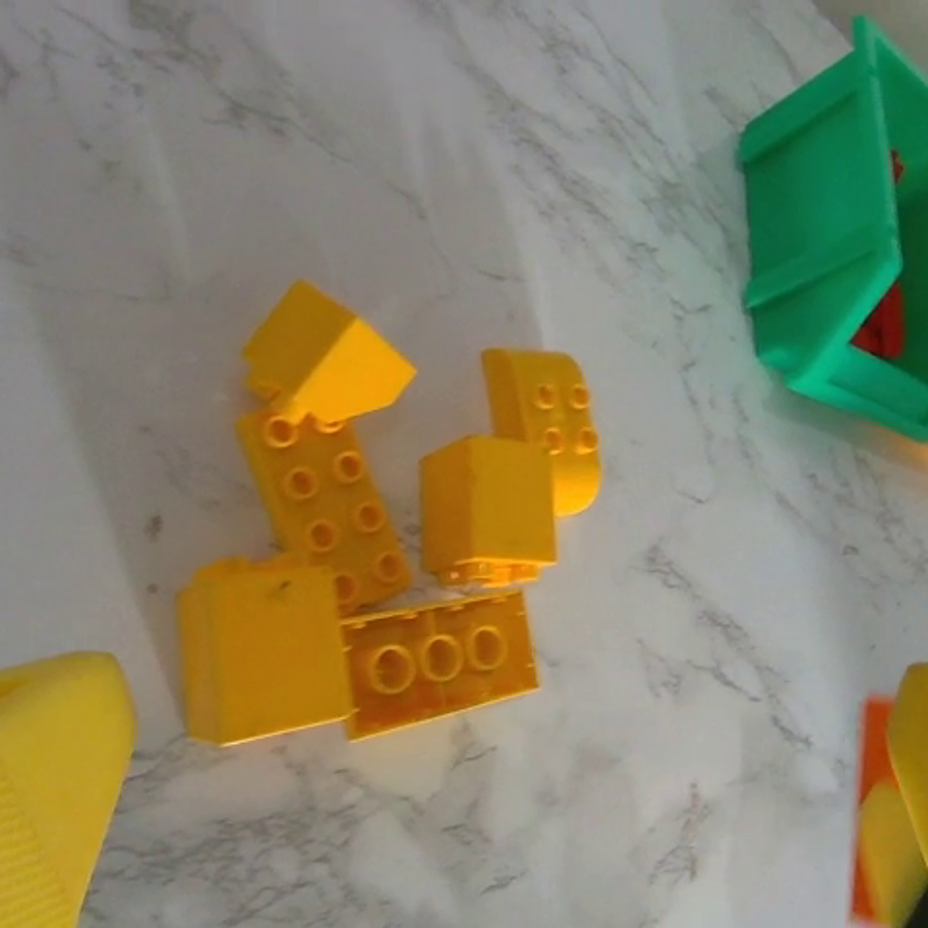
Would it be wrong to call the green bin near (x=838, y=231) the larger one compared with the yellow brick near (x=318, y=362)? No.
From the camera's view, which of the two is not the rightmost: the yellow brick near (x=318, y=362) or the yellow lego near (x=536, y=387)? The yellow brick.
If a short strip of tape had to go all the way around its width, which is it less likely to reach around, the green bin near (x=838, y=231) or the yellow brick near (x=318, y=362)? The green bin.
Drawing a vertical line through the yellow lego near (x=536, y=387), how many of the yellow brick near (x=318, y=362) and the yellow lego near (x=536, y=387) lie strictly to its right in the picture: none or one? None.
